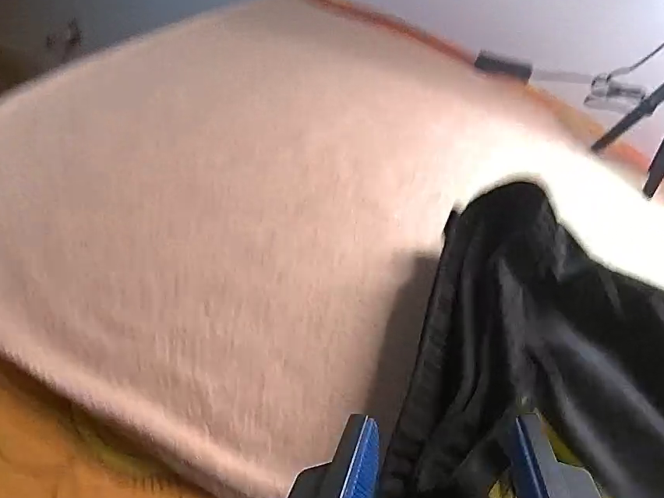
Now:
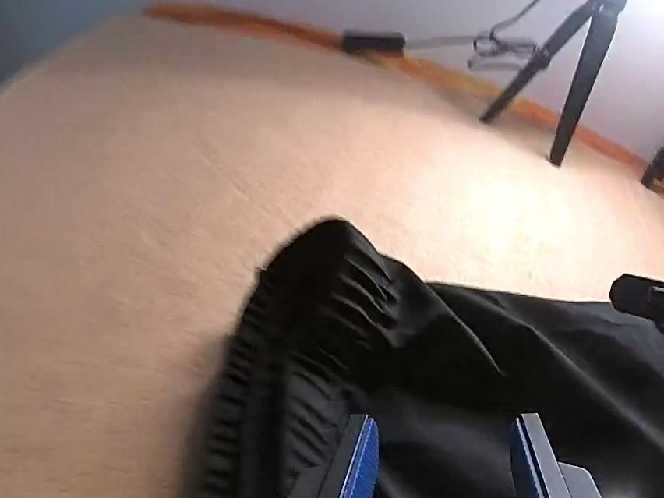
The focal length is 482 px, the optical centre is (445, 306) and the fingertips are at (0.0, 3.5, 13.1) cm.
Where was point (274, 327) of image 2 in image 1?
[476, 240]
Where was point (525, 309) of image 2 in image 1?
[643, 285]
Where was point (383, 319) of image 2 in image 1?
[553, 257]
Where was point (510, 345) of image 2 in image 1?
[634, 302]
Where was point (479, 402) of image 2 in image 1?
[605, 337]
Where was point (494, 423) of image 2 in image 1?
[612, 349]
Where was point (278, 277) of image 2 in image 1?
[480, 211]
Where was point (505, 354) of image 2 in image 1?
[629, 308]
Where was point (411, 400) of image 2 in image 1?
[564, 319]
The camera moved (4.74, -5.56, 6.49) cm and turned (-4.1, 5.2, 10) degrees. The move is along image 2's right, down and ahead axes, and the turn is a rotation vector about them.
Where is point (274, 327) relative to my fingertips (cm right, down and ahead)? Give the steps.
Match in image 1: (476, 240)
Lens distortion: small
Corrected for the turn = (476, 240) rotated by (4.1, -5.2, -10) degrees = (417, 204)
Shift in x = 417 - 274 = 143 px
Pixels from centre = 417 - 445 = -28 px
Depth = (focal length · move right - pixels from centre · move ahead) / shift = (482 · 4.74 - (-28) · 6.49) / 143 = (2284.68 - (-181.72)) / 143 = 2466.4 / 143 = 17.2 cm
Right of the camera ≈ -6.4 cm
Down from the camera ≈ 0.8 cm
Offset = (right, down, depth) - fingertips = (-6.4, 0.8, 17.2) - (0.0, 3.5, 13.1) = (-6.4, -2.7, 4.1) cm
Between the fingers? no
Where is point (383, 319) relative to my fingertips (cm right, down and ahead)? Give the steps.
Match in image 1: (553, 257)
Lens distortion: small
Corrected for the turn = (553, 257) rotated by (4.1, -5.2, -10) degrees = (496, 209)
Shift in x = 496 - 383 = 113 px
Pixels from centre = 496 - 445 = 51 px
Depth = (focal length · move right - pixels from centre · move ahead) / shift = (482 · 4.74 - 51 · 6.49) / 113 = (2284.68 - 330.99) / 113 = 1953.69 / 113 = 17.3 cm
Right of the camera = (x - centre x) · depth / focal length = (383 - 445) · 17.3 / 482 = -2.2 cm
Down from the camera = (y - centre y) · depth / focal length = (319 - 306) · 17.3 / 482 = 0.5 cm
Offset = (right, down, depth) - fingertips = (-2.2, 0.5, 17.3) - (0.0, 3.5, 13.1) = (-2.2, -3.0, 4.2) cm
Between the fingers? no
